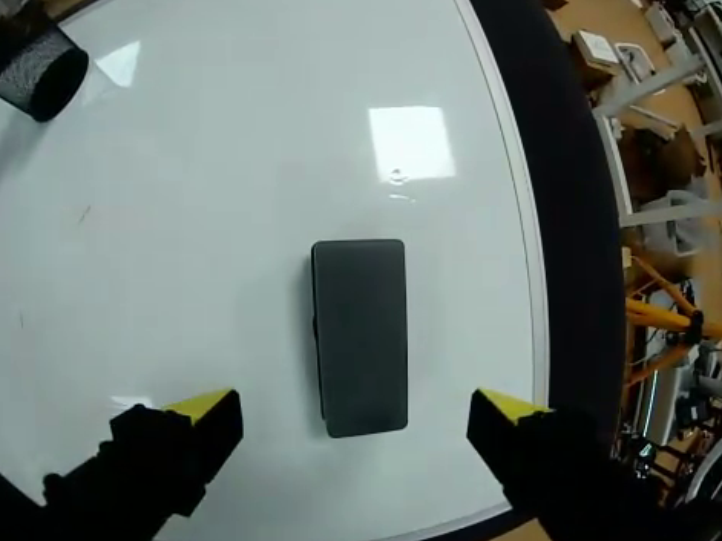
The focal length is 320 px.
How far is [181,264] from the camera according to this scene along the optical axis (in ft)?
0.619

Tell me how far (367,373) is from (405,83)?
200 millimetres

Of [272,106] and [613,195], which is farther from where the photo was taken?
[613,195]

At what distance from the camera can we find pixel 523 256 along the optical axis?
0.220m

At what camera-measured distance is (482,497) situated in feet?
0.717

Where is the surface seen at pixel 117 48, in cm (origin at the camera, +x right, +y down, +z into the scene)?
(-21.8, -20.7, 17.6)

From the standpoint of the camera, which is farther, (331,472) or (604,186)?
(604,186)

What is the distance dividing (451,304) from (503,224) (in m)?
0.071

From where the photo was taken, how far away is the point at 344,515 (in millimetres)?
202

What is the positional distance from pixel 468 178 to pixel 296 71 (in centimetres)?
14.6

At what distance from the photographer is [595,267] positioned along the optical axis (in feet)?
0.772

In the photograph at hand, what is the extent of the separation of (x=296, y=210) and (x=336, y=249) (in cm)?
5.9

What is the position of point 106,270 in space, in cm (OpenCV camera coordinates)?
(-18.3, -0.1, 18.0)

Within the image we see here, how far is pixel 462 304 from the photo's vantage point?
0.214m

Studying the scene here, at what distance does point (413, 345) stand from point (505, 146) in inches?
6.52

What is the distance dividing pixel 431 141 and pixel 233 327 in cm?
18.3

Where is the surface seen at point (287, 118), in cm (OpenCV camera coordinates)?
(-4.9, -10.3, 19.8)

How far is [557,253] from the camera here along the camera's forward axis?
0.228 meters

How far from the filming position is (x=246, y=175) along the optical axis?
19.5cm

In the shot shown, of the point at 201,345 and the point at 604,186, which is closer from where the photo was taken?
the point at 201,345

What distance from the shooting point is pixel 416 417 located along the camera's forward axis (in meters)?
0.209
